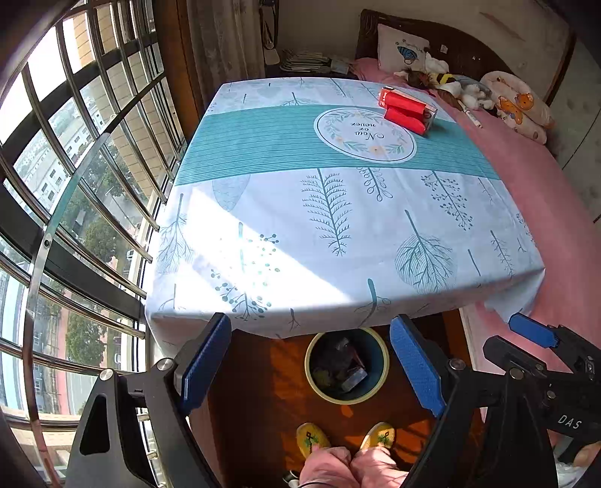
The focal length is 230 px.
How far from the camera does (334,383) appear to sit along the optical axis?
2.107 feet

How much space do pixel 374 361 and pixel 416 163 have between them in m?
0.56

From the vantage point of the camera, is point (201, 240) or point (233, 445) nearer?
point (201, 240)

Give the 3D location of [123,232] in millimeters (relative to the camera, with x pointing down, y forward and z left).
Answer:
(-56, 477, 506)

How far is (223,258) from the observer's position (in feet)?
0.87

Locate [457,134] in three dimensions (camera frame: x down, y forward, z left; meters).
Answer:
(-0.322, 0.472, -0.403)

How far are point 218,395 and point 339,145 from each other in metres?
0.87

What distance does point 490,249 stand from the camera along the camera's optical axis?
0.30m

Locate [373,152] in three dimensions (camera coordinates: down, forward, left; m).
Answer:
(-0.182, 0.377, -0.116)

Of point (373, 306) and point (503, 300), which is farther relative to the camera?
point (503, 300)

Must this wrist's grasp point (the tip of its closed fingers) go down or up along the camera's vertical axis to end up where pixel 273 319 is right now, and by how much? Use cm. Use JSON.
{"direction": "down", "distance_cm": 4.0}

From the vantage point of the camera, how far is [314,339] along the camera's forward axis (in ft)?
1.96

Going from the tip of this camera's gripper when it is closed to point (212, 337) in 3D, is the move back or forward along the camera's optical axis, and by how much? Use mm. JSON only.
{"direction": "back", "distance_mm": 37}

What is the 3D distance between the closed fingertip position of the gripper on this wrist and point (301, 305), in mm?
120

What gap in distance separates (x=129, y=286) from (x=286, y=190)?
1.686 feet

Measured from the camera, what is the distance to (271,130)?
1.279 ft

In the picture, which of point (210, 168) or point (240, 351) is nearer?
point (210, 168)

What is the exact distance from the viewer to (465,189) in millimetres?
362

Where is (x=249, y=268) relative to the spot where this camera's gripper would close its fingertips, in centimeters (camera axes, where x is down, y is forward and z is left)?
(-1.7, 13.2, 6.9)

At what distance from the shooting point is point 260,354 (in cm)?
78.8

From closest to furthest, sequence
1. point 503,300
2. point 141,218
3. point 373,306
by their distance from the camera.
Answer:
1. point 373,306
2. point 503,300
3. point 141,218

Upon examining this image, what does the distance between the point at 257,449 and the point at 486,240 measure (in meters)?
0.94

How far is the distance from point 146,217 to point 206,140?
1.290 feet

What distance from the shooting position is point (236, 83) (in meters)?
0.51

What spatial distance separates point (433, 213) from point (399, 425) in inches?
33.03

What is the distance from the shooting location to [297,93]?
480 millimetres

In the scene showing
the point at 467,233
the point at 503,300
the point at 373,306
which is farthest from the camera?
the point at 503,300
